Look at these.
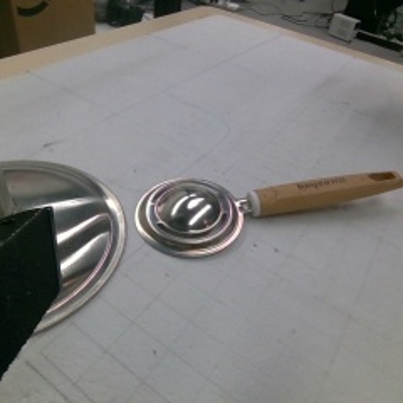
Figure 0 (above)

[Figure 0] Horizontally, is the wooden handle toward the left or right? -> Right.
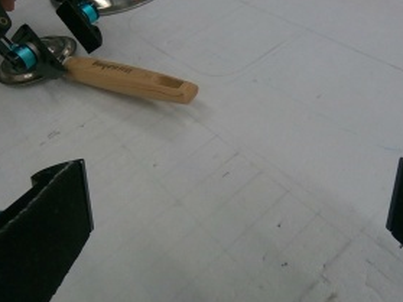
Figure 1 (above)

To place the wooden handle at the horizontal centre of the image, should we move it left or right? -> Right.
